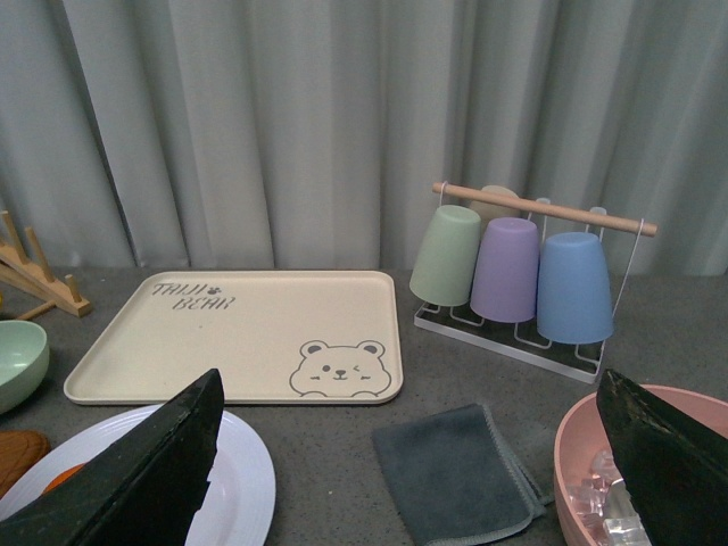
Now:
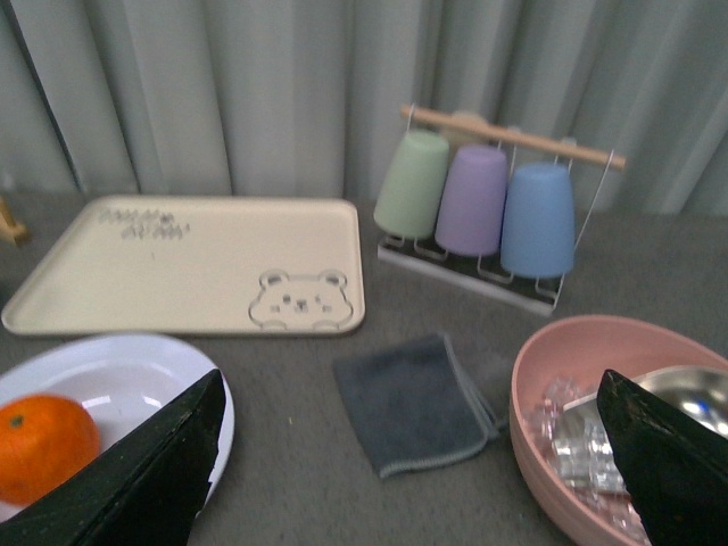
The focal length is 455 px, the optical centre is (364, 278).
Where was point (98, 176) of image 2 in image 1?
[154, 253]
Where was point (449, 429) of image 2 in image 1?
[492, 504]
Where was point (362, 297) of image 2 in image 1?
[400, 365]
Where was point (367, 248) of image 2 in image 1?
[404, 316]
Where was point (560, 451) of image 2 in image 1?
[612, 530]
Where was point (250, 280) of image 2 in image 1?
[291, 350]
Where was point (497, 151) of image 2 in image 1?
[528, 222]
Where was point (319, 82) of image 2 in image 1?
[355, 163]
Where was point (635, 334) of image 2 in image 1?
[683, 404]
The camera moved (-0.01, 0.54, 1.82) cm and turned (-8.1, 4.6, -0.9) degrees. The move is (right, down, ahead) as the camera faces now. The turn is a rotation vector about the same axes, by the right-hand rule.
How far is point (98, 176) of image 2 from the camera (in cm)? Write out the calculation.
Same point in image 1: (154, 253)
Lens distortion: small
Without the rotation = (154, 253) rotated by (8.1, -4.6, 0.9) degrees = (104, 181)
Parallax in x = 104 - 98 = 6 px, too small to triangulate
Depth ≈ 69.3 cm
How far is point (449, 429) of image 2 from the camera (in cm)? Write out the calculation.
Same point in image 1: (492, 504)
Lens distortion: small
Without the rotation = (492, 504) rotated by (8.1, -4.6, 0.9) degrees = (445, 427)
Parallax in x = 445 - 449 = -4 px, too small to triangulate
Depth ≈ 40.1 cm
